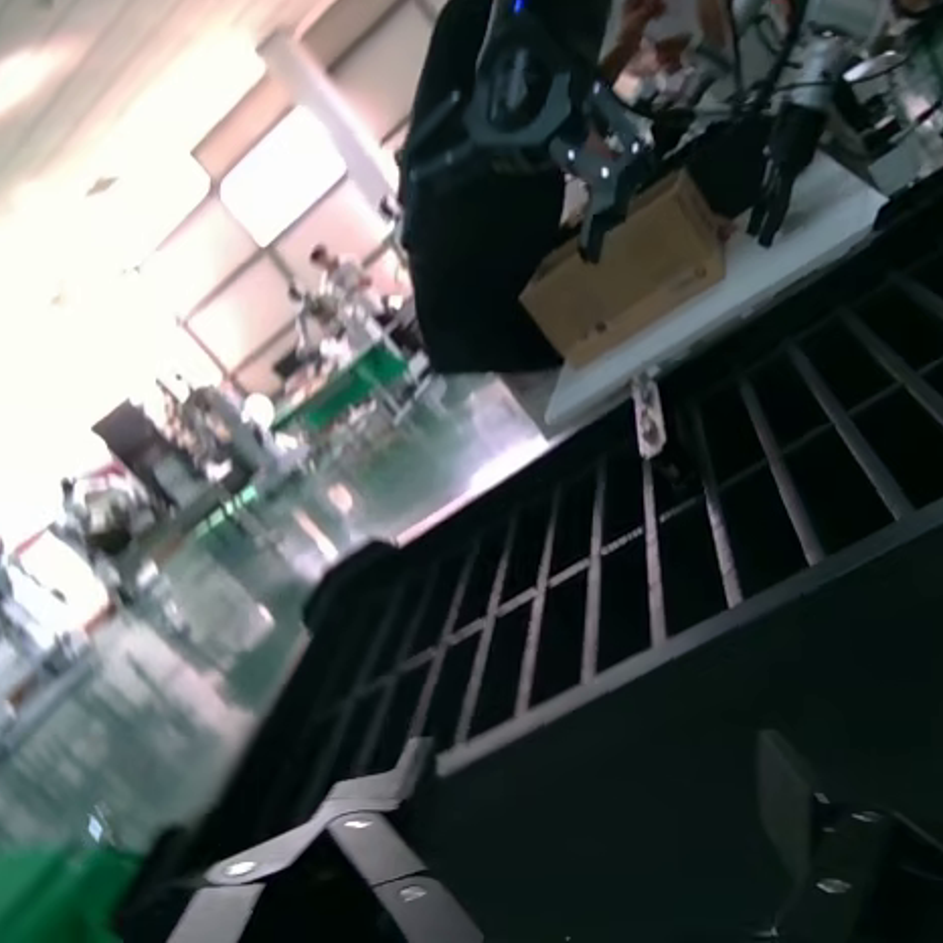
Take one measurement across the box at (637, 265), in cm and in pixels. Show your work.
Real size ≈ 34.0 cm
Endpoints: (542, 330), (713, 214)
Apparent size = √((713 - 542)² + (330 - 214)²) = 207 px
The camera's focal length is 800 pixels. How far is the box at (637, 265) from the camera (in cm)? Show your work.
Depth = focal length × real size / apparent size = 800 × 34.0 / 207 = 131.4 cm
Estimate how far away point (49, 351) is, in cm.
716.3
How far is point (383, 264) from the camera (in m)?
7.387
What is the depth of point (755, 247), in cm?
126.8
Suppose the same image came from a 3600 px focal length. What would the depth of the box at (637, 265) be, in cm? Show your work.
Depth = focal length × real size / apparent size = 3600 × 34.0 / 207 = 591.3 cm
